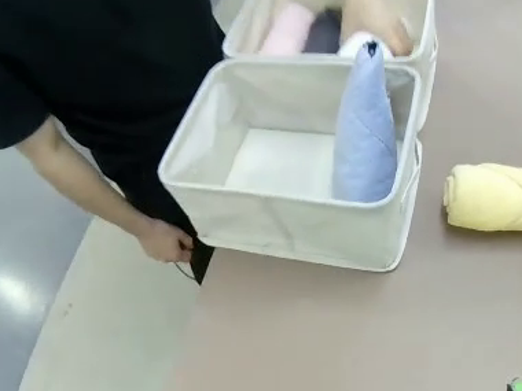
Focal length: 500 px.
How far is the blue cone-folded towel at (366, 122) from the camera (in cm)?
58.9
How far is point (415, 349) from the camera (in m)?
0.564
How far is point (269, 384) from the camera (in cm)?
57.0
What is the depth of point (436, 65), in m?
0.765
